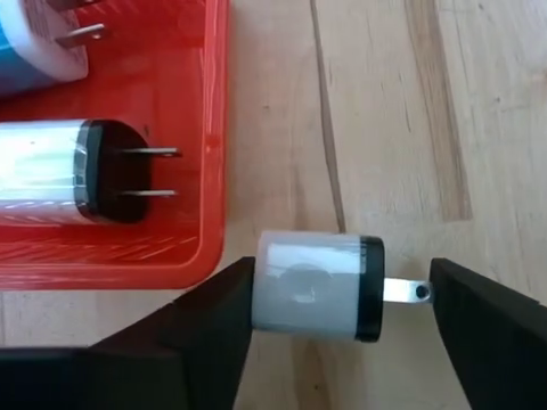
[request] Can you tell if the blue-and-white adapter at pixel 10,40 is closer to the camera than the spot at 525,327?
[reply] No
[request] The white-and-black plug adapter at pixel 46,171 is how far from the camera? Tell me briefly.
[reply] Around 10.8 centimetres.
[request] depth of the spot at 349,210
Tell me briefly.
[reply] 12.8 centimetres, roughly.
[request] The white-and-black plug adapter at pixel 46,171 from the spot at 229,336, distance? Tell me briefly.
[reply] About 7.0 centimetres.
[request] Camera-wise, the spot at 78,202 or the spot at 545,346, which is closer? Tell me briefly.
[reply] The spot at 545,346 is nearer.
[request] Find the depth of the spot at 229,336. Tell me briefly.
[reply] Close to 8.2 centimetres.
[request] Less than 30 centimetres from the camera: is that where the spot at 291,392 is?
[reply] Yes
